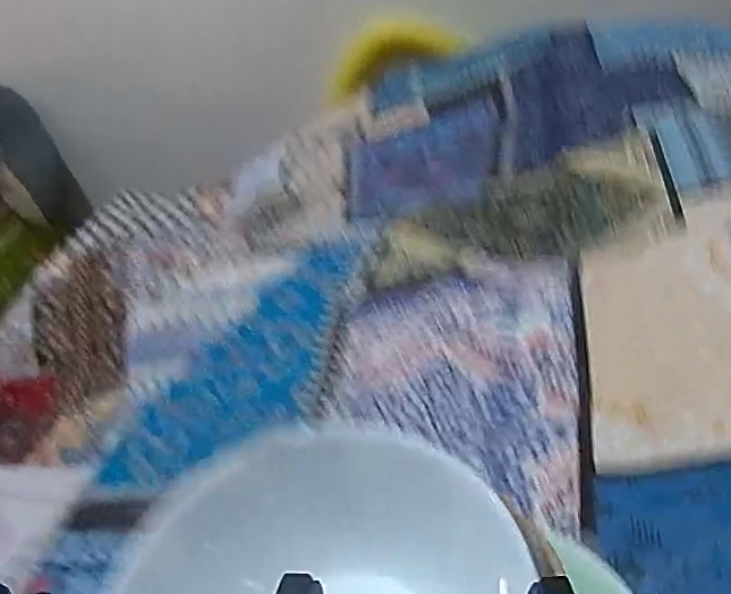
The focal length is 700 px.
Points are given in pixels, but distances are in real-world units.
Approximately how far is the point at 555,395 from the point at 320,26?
140.7 centimetres

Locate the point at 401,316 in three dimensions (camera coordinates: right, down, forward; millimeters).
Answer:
(24, 13, 463)

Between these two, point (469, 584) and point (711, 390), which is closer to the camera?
point (469, 584)

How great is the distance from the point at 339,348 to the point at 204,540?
0.261 metres

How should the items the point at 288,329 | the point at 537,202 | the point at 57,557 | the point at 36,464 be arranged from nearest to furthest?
1. the point at 57,557
2. the point at 288,329
3. the point at 537,202
4. the point at 36,464

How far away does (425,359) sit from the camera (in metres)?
0.399

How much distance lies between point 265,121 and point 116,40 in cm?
44.6

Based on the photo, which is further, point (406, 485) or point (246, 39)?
point (246, 39)

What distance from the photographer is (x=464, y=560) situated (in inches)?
7.52

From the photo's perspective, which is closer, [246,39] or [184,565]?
[184,565]

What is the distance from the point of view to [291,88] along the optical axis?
1.648 meters

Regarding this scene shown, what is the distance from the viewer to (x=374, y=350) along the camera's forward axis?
448 mm

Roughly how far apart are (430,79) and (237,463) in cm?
77.0

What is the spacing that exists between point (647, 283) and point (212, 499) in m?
0.273

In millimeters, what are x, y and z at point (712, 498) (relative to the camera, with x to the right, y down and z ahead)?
(139, 77, 248)

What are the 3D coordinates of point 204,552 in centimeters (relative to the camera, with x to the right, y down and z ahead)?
(-5.6, 8.5, 22.2)

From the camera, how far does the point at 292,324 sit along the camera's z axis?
535 mm

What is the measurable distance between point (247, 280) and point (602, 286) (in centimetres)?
42.3

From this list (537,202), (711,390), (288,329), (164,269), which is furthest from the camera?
(164,269)

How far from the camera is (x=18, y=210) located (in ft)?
5.458

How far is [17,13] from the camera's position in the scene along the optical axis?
5.157 feet

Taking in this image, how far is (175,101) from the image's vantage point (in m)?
1.689

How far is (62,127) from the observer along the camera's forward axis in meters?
1.748
